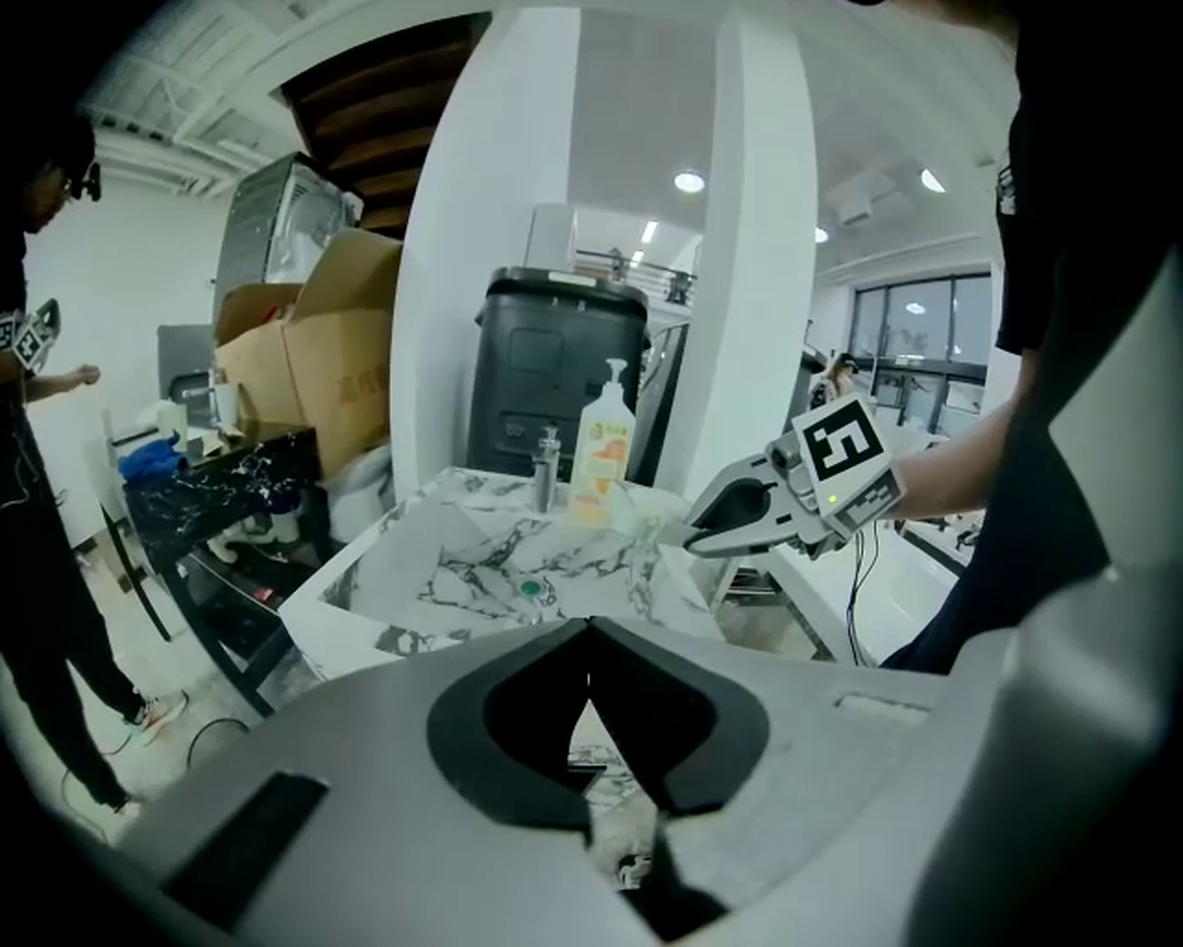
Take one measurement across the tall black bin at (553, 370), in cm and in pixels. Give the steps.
Physical size ≈ 52.6 cm
Opposite edges: (477, 365), (638, 385)
Apparent size = √((638 − 477)² + (385 − 365)²) = 162 px
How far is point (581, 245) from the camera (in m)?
4.391
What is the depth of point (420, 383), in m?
0.765
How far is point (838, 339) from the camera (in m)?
4.478
